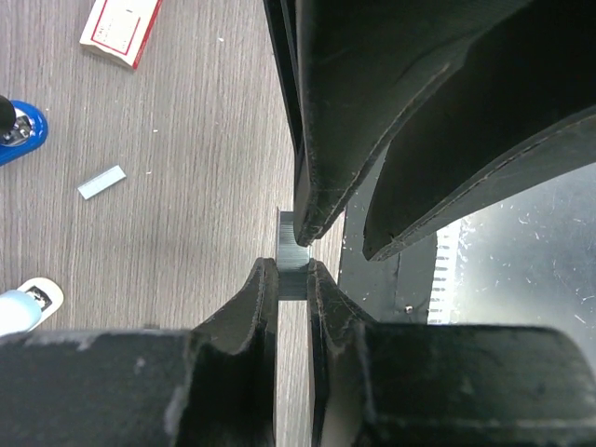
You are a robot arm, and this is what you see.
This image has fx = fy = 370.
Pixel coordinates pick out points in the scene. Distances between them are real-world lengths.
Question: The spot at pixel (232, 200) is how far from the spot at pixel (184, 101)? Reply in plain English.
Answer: 91 millimetres

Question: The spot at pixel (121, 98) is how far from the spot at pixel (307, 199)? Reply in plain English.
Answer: 263 millimetres

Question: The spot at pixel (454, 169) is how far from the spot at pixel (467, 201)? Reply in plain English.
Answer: 9 millimetres

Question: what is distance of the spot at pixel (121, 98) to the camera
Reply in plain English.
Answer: I'd say 288 millimetres.

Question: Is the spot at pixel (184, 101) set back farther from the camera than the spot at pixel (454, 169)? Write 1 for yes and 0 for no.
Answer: 1

